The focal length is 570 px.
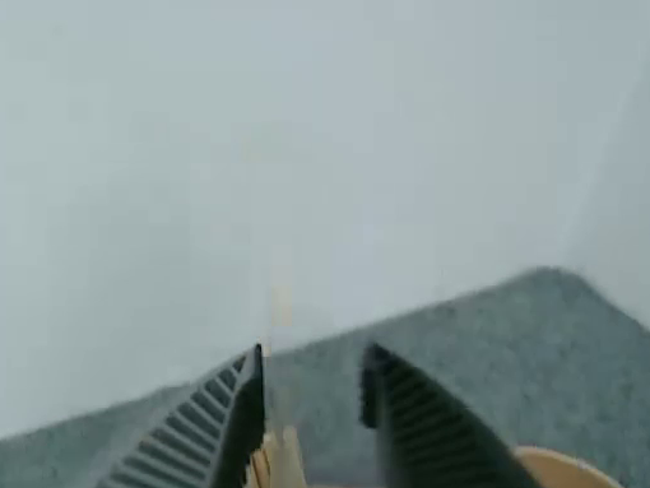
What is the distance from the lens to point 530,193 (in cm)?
60.7

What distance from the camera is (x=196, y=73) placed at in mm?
340

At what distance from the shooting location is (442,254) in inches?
22.85

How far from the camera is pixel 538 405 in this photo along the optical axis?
503 millimetres

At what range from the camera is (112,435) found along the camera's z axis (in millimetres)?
420

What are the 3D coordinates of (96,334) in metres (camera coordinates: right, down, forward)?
(-0.161, 0.064, 0.399)

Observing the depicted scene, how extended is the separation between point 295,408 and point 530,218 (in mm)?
341

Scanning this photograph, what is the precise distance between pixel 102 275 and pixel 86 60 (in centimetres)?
14.0

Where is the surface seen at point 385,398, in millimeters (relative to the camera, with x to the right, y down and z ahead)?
(12, 30, 111)

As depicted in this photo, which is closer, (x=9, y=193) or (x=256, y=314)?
(x=9, y=193)

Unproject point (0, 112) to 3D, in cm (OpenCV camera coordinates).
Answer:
(-16.6, -6.7, 29.4)

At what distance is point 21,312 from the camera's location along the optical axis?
358mm

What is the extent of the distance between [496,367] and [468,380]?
0.123ft

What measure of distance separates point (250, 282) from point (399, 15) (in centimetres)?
22.2

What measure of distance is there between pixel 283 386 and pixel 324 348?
0.207 feet

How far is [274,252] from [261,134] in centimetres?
10.3

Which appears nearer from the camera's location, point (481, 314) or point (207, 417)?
point (207, 417)

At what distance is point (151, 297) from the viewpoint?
16.06 inches

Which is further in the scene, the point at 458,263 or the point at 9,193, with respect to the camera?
the point at 458,263

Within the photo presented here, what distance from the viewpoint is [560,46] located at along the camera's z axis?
1.666ft

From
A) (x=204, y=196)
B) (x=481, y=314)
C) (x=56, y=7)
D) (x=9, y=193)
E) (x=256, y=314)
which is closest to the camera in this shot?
(x=56, y=7)

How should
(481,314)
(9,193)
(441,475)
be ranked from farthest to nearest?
1. (481,314)
2. (9,193)
3. (441,475)

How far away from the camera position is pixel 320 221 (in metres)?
0.463
